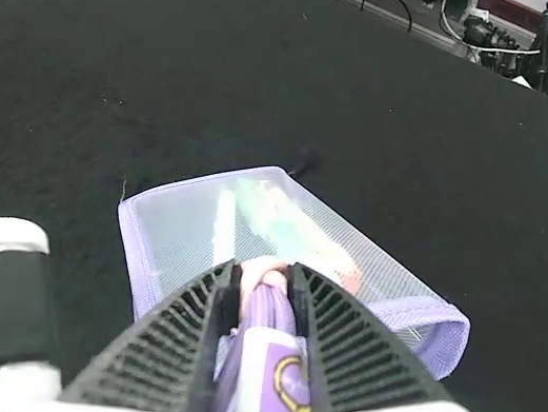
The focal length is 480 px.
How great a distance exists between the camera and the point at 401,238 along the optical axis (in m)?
0.36

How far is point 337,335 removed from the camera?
0.330 feet

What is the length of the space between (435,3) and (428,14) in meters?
0.07

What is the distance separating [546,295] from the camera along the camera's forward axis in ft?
1.17

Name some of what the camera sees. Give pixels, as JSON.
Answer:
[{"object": "pouch", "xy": [196, 226]}]

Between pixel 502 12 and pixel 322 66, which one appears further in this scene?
pixel 502 12

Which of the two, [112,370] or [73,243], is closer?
[112,370]

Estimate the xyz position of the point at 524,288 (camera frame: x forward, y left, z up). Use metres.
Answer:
(0.357, -0.189, -0.062)

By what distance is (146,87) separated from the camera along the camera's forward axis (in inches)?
14.97

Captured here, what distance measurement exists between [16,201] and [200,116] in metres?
0.14

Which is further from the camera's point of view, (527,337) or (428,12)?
(428,12)

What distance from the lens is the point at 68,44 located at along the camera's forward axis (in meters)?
0.39

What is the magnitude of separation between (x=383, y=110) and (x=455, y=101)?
7.4 centimetres

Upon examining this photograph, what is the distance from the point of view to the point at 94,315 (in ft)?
1.01

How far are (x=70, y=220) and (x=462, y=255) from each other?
0.28 meters

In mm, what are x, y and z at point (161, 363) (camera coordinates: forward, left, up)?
(94, 22, -30)

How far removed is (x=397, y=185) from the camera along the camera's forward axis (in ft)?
1.24

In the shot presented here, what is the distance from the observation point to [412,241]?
36.0 cm
